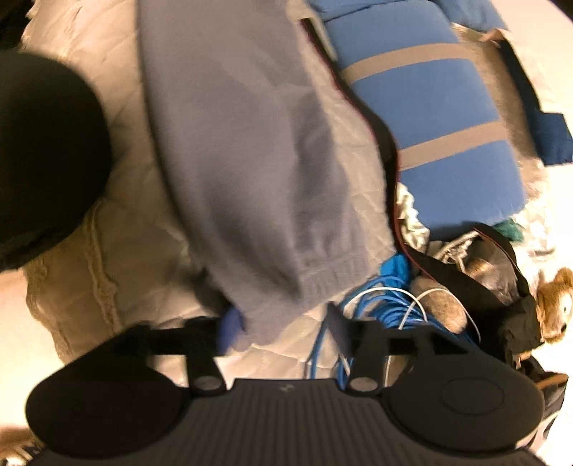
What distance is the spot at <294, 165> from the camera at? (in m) 0.210m.
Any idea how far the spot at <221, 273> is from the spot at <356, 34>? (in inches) 24.3in.
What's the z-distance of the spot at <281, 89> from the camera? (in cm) 20.2cm.
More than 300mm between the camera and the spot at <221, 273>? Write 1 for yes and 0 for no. 0
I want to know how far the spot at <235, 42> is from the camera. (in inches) 6.7in.
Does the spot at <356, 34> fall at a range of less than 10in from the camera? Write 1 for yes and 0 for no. 0
